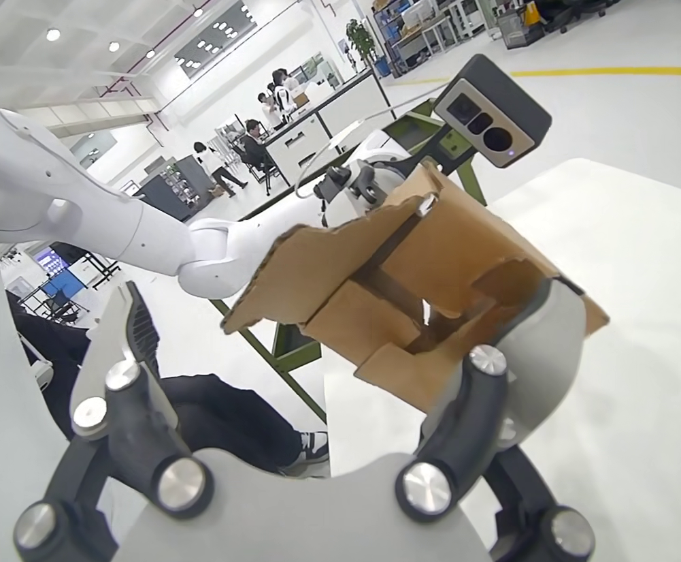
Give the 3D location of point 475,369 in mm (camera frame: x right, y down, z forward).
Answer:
(31, 21, 81)

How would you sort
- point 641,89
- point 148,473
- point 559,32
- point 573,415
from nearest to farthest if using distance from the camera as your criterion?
point 148,473, point 573,415, point 641,89, point 559,32

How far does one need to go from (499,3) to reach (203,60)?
16.001 feet

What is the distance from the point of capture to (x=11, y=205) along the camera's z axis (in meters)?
0.30

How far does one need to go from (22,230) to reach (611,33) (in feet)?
13.52

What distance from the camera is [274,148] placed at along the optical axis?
5.520 feet

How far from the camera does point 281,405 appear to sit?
4.673 feet

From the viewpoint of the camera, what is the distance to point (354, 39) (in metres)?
5.53

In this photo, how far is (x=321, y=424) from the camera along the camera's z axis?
1239 mm

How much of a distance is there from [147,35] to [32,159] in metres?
7.21

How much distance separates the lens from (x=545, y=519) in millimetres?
70

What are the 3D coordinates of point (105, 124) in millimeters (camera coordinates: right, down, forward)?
(-3929, -2588, 4933)

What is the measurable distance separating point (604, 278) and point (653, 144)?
5.592 feet

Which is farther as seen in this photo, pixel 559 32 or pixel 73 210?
pixel 559 32

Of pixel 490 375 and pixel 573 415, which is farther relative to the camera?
pixel 573 415

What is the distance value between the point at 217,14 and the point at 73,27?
2354mm

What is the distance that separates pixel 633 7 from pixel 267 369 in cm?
448.7

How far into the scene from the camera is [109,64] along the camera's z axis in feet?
16.68

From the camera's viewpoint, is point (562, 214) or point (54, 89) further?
point (54, 89)

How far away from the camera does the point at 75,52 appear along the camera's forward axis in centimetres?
451.5

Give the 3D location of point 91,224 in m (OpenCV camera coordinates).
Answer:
(-0.305, -0.067, 0.367)

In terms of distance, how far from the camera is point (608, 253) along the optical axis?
0.44m

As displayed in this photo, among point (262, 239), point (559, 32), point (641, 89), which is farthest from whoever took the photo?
point (559, 32)
